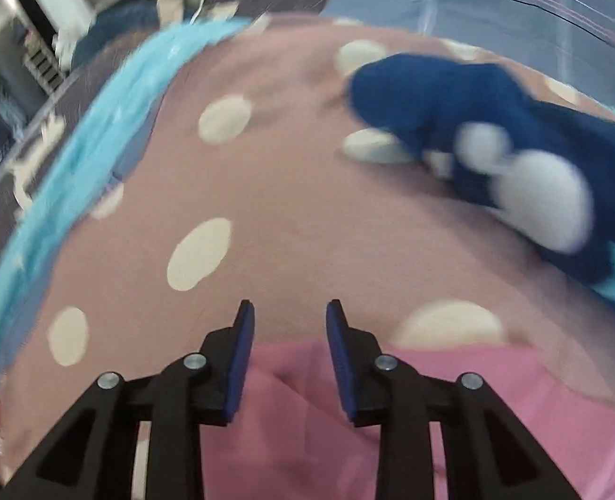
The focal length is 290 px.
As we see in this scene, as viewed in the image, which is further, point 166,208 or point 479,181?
point 166,208

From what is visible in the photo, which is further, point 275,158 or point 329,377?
point 275,158

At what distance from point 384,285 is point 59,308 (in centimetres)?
33.9

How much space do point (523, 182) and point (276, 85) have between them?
0.994 feet

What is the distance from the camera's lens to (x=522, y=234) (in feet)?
0.515

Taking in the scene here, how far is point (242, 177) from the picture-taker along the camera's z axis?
261mm

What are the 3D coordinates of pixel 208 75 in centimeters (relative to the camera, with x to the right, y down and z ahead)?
(-13.2, -23.8, 32.7)

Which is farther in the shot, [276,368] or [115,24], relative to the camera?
[115,24]

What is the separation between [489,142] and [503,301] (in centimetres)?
9.1

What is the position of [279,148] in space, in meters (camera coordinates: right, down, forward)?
(-0.027, -0.099, 0.270)

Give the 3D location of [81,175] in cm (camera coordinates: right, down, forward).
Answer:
(-32.7, -10.4, 31.6)

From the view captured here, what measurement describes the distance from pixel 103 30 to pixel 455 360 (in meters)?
1.090

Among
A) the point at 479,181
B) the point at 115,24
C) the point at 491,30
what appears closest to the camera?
the point at 479,181

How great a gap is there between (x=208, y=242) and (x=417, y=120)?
0.594 feet

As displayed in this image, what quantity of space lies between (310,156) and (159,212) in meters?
0.163

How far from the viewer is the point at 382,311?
0.160 m

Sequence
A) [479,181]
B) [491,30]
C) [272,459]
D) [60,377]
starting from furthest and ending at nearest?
[491,30], [60,377], [479,181], [272,459]

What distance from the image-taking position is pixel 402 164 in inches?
8.38

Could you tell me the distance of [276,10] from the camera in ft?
1.825

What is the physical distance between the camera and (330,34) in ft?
1.078

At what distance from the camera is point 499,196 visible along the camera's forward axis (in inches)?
5.61

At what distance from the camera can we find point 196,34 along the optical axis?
1.179 feet

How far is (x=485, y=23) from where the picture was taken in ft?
1.203
